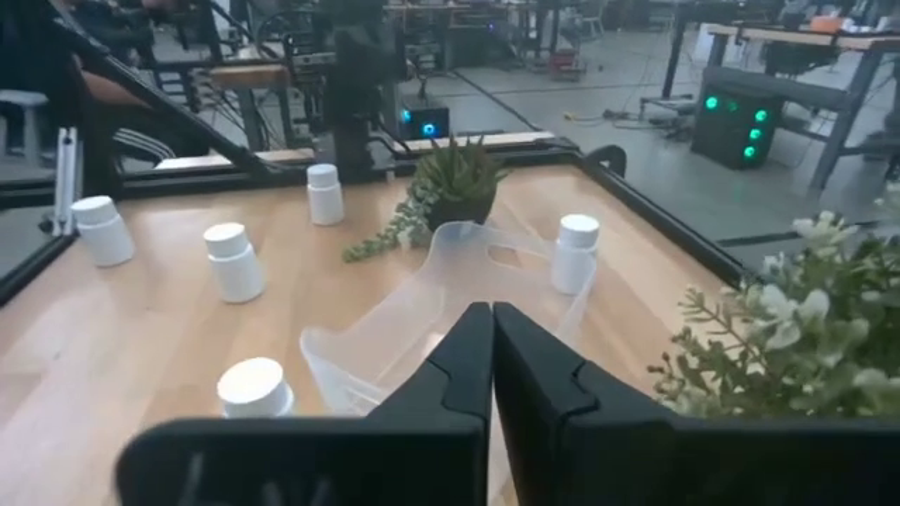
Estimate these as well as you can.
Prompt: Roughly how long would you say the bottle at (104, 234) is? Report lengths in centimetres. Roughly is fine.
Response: 8 cm.

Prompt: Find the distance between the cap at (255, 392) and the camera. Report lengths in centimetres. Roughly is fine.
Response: 26 cm.

